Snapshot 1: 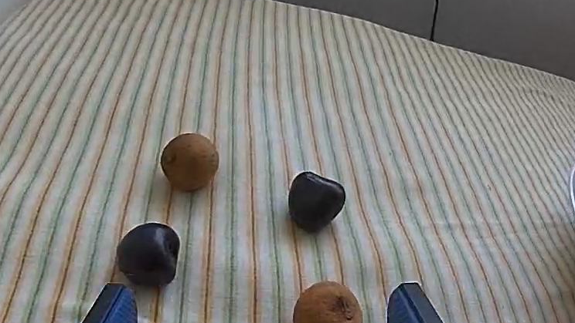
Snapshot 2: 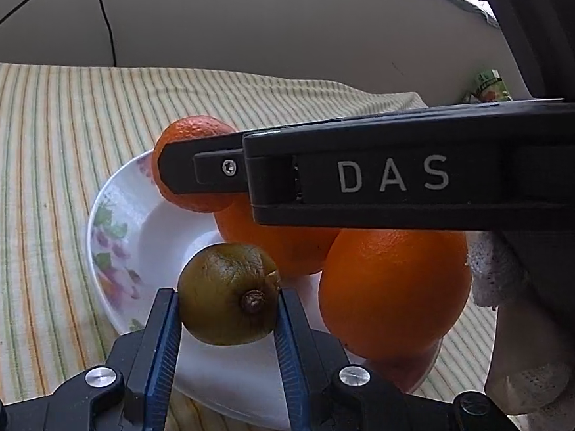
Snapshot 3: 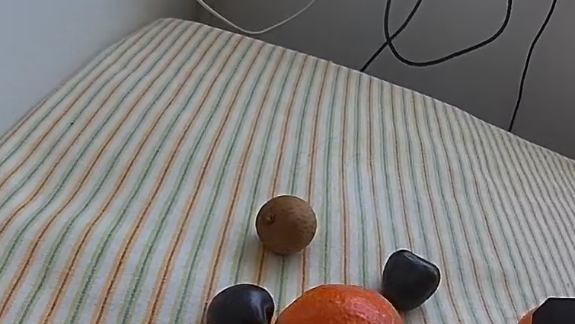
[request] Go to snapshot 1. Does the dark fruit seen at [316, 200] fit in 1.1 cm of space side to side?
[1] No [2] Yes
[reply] 1
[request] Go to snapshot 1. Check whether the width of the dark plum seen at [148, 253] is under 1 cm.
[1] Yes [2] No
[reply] 2
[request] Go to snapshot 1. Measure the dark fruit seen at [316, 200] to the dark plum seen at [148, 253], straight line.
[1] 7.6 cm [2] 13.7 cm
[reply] 1
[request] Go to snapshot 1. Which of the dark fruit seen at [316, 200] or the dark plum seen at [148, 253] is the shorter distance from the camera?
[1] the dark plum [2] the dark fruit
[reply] 1
